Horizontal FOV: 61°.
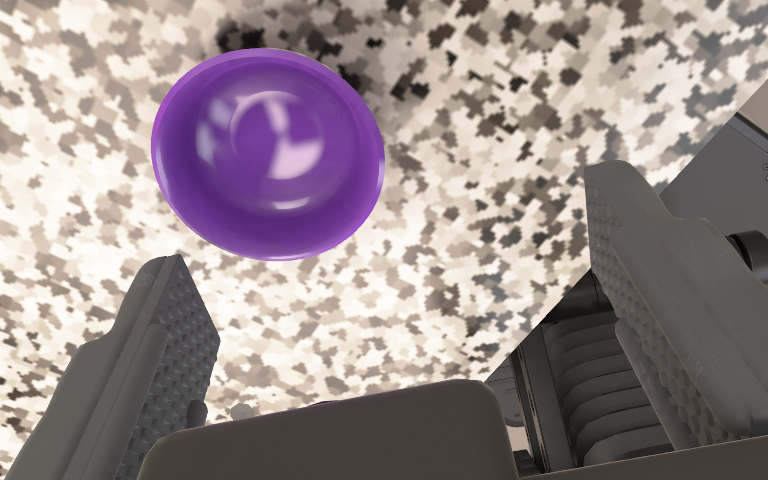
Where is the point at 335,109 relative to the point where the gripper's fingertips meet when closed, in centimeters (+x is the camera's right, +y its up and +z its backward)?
(-1.4, 3.8, -0.9)

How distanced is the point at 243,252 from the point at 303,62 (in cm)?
5.3

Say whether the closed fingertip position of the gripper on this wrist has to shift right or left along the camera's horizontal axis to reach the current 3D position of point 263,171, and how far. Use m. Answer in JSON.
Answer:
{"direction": "left", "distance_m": 0.034}

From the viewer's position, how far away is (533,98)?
17.6 centimetres

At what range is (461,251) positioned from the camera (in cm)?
20.1

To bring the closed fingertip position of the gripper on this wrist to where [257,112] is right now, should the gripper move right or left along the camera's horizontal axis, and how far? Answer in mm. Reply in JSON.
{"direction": "left", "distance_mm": 34}

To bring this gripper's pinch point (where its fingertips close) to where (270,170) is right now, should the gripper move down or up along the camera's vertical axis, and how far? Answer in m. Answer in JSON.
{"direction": "up", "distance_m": 0.023}

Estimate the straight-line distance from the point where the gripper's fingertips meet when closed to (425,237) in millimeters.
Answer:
42

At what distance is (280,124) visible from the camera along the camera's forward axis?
0.560 ft

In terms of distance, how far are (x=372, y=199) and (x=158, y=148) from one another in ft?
0.172

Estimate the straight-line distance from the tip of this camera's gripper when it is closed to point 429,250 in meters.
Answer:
0.045

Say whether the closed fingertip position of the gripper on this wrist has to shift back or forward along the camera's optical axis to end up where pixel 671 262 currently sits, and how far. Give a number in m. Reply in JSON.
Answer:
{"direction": "back", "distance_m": 0.047}

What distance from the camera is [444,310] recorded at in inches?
8.39

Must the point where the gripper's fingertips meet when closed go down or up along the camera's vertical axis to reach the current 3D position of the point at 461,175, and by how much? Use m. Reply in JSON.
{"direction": "up", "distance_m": 0.023}

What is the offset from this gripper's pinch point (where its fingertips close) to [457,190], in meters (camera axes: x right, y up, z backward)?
(0.020, 0.019, -0.032)

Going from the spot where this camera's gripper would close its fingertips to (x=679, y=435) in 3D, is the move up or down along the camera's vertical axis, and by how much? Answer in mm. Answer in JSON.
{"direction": "down", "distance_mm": 28}

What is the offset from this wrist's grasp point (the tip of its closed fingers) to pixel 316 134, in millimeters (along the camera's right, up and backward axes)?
(-19, 32, -14)

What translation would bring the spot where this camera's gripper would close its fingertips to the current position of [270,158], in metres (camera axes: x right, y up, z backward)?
(-0.032, 0.026, -0.017)

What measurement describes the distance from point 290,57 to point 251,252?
0.053 metres

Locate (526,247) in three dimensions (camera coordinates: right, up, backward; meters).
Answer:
(0.044, -0.002, -0.201)
